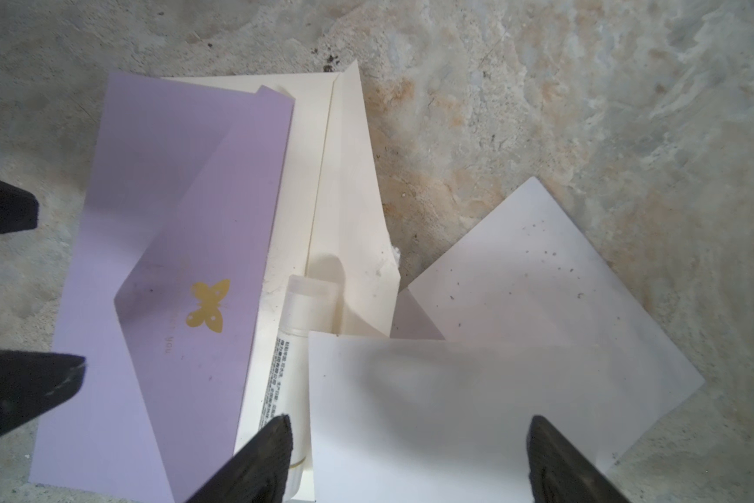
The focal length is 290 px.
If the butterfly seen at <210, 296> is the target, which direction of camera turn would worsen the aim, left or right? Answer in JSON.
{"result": "right"}
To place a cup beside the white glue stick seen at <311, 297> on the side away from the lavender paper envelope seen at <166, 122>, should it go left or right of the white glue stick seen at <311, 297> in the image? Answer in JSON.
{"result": "right"}
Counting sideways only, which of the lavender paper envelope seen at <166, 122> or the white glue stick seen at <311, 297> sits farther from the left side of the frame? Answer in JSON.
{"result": "the white glue stick"}
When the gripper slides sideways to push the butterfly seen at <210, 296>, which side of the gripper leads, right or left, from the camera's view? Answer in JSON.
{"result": "left"}
